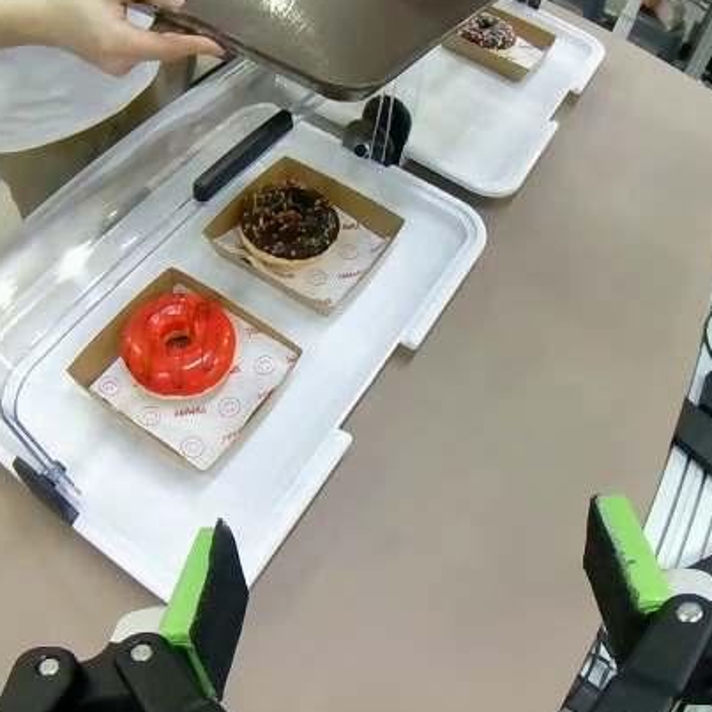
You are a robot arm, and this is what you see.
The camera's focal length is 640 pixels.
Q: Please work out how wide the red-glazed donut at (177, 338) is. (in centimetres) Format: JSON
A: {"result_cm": 9.0}
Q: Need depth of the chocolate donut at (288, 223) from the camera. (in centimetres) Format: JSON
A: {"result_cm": 57.6}
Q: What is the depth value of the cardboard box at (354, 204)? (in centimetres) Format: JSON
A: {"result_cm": 61.1}
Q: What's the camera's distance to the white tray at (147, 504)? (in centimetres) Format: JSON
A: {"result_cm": 45.2}
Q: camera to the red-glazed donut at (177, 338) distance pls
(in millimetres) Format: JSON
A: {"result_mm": 498}
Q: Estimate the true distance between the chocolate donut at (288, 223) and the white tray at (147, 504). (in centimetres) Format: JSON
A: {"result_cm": 27.7}
